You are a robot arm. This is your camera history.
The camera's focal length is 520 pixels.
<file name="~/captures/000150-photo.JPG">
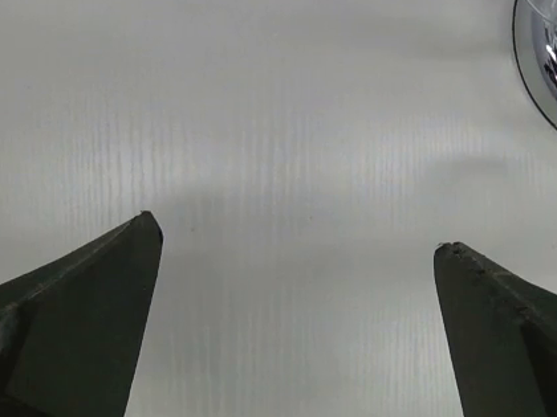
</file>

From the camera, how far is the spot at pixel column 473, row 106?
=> 292 millimeters
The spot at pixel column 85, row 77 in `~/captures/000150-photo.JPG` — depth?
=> 253 millimeters
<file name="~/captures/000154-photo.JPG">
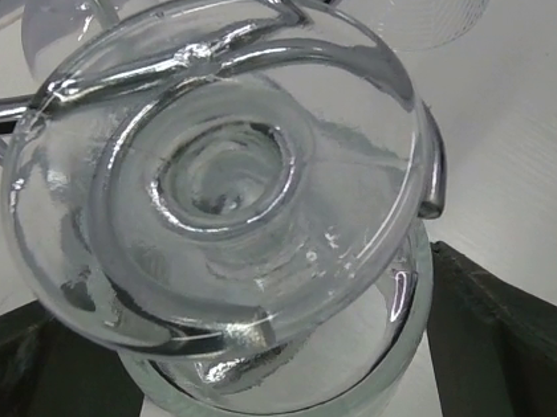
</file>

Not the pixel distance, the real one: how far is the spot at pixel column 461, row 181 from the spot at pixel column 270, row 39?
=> 274 millimeters
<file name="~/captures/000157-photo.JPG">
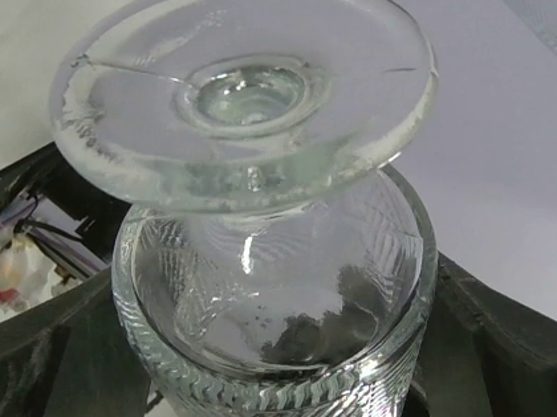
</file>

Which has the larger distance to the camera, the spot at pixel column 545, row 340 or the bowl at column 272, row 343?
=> the bowl at column 272, row 343
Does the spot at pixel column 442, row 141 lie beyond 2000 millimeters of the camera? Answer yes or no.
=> no
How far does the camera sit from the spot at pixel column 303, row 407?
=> 102 millimeters
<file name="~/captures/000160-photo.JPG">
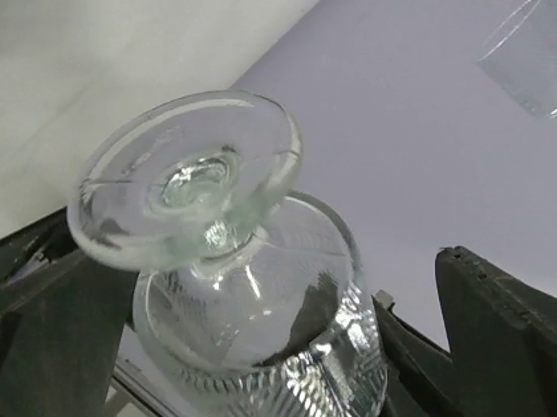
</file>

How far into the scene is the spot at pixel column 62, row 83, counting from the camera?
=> 213 millimeters
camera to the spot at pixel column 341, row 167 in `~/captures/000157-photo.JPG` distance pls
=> 84 millimeters
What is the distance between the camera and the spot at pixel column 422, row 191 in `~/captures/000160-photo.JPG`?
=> 969 millimeters
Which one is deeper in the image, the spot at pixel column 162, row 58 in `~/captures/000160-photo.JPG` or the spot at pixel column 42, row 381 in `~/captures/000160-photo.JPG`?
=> the spot at pixel column 162, row 58 in `~/captures/000160-photo.JPG`
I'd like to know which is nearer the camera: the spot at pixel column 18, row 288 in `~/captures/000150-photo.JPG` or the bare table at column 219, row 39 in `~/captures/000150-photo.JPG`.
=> the spot at pixel column 18, row 288 in `~/captures/000150-photo.JPG`
